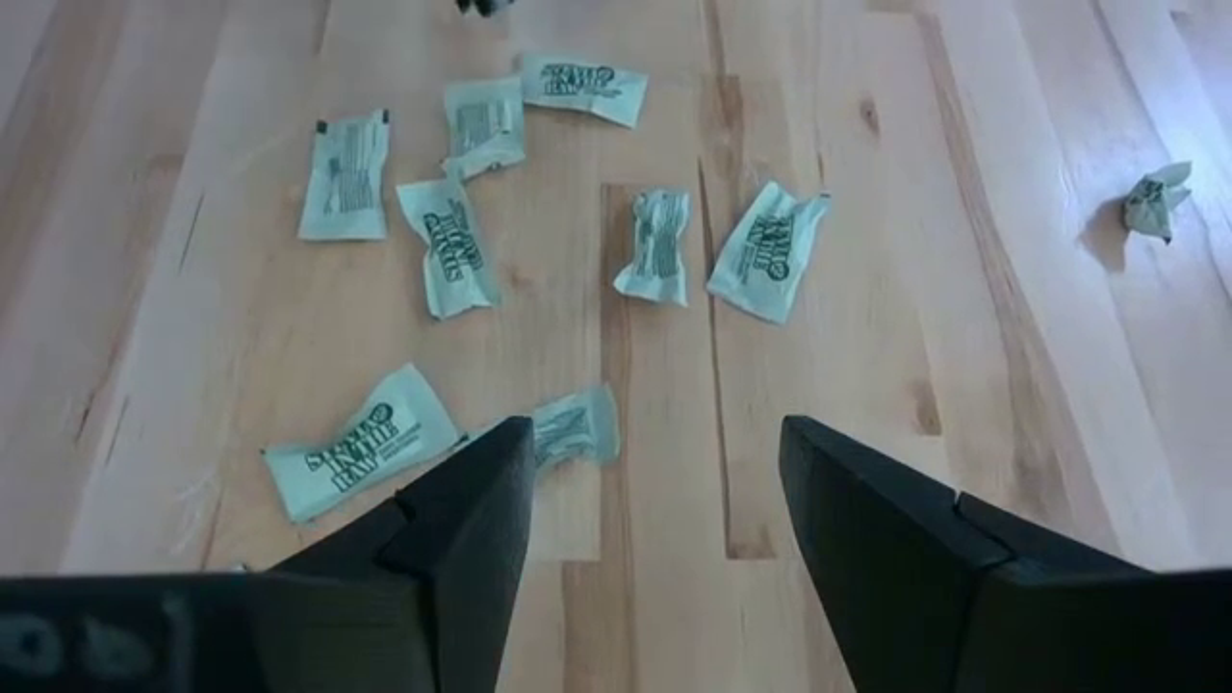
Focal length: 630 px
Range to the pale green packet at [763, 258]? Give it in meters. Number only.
0.254
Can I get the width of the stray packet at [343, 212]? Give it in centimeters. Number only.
3.1
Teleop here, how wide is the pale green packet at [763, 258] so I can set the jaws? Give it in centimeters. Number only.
3.3
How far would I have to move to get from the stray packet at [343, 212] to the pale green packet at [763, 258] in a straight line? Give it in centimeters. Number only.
17.2
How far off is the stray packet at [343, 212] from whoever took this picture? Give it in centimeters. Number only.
25.4
